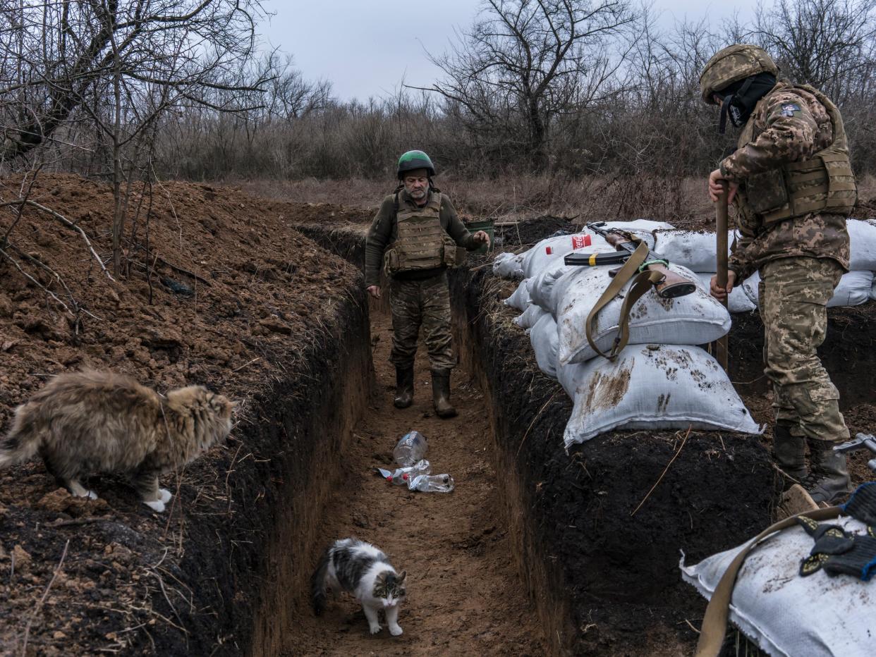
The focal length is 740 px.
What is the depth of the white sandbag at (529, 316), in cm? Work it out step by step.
Opposite edges: (519, 327), (539, 306)
Actual size ≈ 23.6 cm
Apparent size = √((539 − 519)² + (327 − 306)²) = 29 px
Depth = focal length × actual size ÷ apparent size = 740 × 23.6 ÷ 29 = 602.2 cm
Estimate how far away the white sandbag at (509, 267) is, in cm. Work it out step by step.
Opposite edges: (492, 265), (522, 265)
Actual size ≈ 33.2 cm
Apparent size = 522 − 492 = 30 px
Depth = focal length × actual size ÷ apparent size = 740 × 33.2 ÷ 30 = 818.9 cm
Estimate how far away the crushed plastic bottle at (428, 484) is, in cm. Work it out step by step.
Opposite edges: (407, 483), (453, 483)
Actual size ≈ 38.8 cm
Apparent size = 453 − 407 = 46 px
Depth = focal length × actual size ÷ apparent size = 740 × 38.8 ÷ 46 = 624.2 cm
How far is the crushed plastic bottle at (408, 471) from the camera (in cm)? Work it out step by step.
Opposite edges: (383, 477), (429, 464)
Actual size ≈ 41.4 cm
Apparent size = √((429 − 383)² + (477 − 464)²) = 48 px
Depth = focal length × actual size ÷ apparent size = 740 × 41.4 ÷ 48 = 638.2 cm
